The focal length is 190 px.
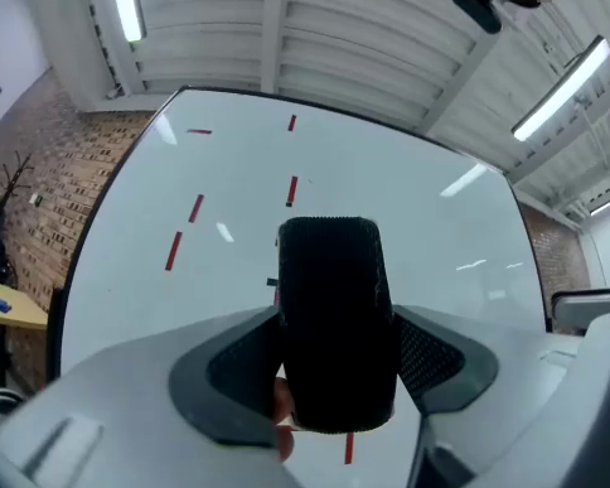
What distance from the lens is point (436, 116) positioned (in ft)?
3.962

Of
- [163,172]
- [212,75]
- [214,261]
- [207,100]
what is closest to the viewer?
[214,261]

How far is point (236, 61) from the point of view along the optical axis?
1167 mm

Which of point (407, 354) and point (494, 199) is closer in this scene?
point (407, 354)

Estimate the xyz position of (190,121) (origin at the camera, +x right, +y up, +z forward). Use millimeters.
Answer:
(-276, 271, 362)

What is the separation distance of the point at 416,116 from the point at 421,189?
169.8 centimetres

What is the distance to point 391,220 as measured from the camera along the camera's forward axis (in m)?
0.341

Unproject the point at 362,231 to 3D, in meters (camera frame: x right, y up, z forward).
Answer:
(0.029, 0.006, 0.094)

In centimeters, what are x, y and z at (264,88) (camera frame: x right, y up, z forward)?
(-38.4, 126.0, 126.7)

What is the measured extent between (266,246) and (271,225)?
37 mm

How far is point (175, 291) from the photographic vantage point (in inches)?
10.28

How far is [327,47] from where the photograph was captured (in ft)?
3.238

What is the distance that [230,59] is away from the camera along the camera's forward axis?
115.6 centimetres

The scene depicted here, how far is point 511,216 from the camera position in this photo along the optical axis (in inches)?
16.03

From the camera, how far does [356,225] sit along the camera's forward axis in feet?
0.309

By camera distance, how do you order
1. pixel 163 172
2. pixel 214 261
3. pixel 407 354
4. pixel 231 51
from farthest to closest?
pixel 231 51, pixel 163 172, pixel 214 261, pixel 407 354

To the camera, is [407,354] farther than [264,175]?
No

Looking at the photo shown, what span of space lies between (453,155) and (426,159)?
0.147 m

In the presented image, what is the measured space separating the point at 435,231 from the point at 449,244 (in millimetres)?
44

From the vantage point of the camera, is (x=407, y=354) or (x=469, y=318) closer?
(x=407, y=354)

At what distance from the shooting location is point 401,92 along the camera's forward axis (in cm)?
120.7

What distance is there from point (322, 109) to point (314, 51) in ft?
4.201

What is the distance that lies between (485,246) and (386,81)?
160.9cm
